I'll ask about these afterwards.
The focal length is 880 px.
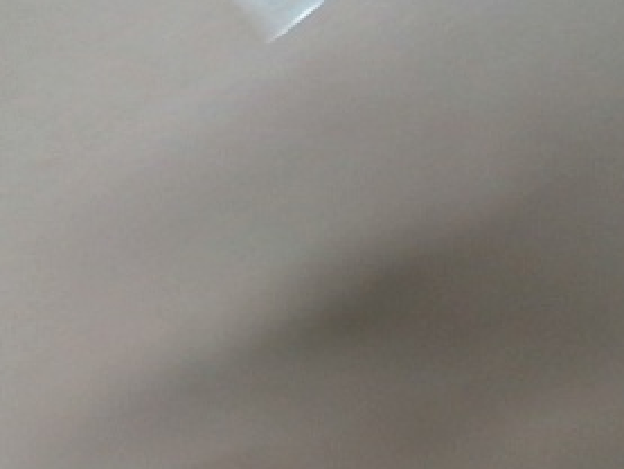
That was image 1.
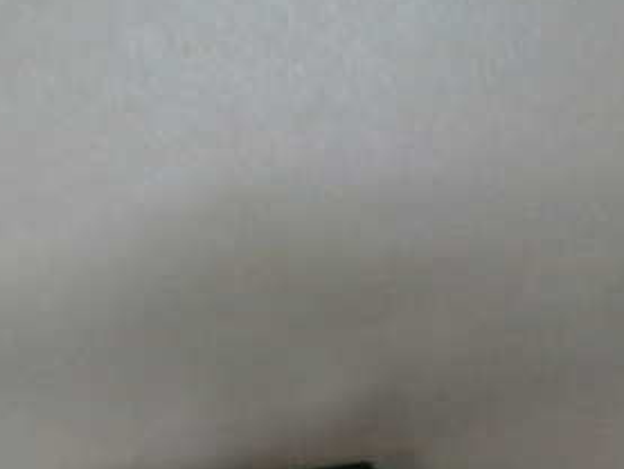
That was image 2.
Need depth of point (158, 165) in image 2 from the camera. 22.0 centimeters
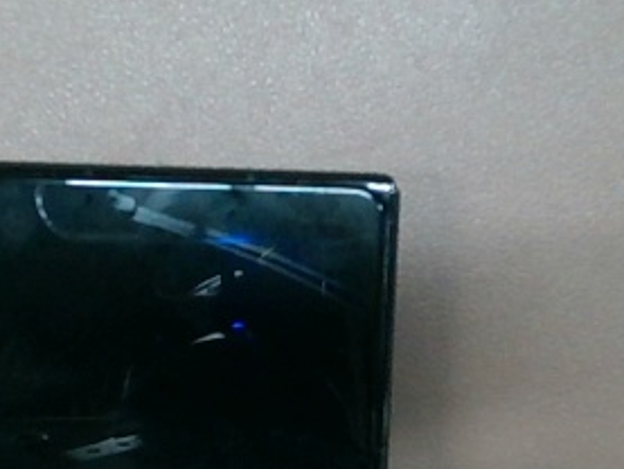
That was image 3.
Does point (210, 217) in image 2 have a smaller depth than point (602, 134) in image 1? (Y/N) Y
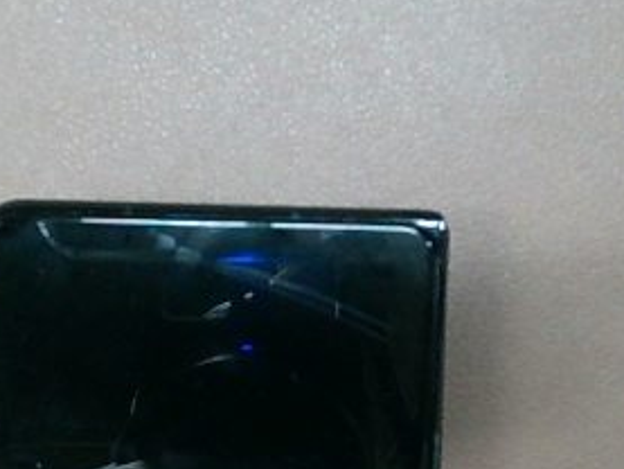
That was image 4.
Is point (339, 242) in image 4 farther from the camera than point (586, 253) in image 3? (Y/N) N
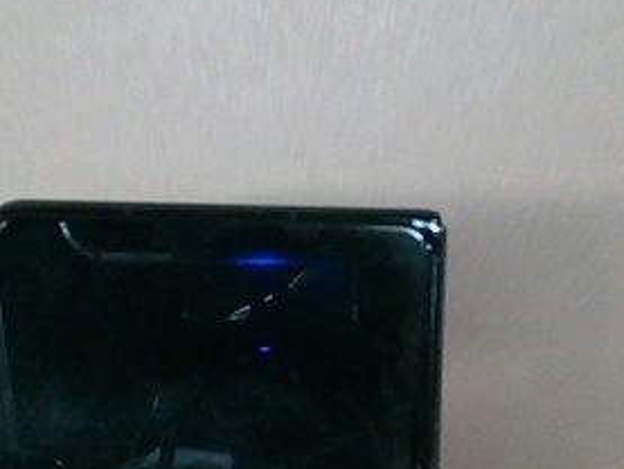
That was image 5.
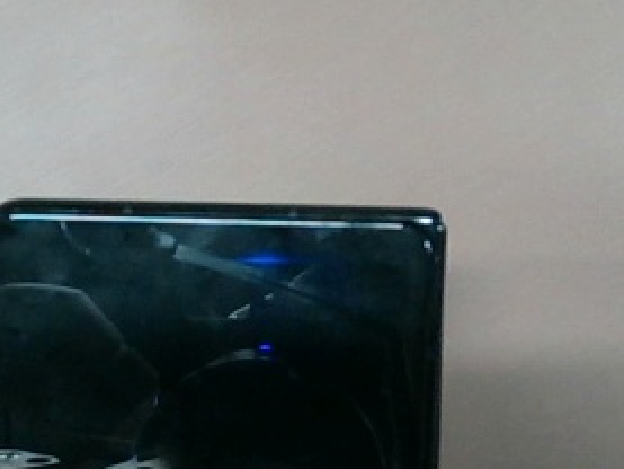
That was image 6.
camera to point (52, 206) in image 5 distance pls 12.6 centimeters
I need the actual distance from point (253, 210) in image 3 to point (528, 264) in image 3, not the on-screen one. 4.8 centimeters
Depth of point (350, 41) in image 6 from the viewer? 19.6 centimeters
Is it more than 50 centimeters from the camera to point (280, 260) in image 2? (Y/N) N
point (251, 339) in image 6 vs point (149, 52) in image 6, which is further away point (149, 52) in image 6
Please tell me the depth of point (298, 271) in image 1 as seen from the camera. 31.5 centimeters
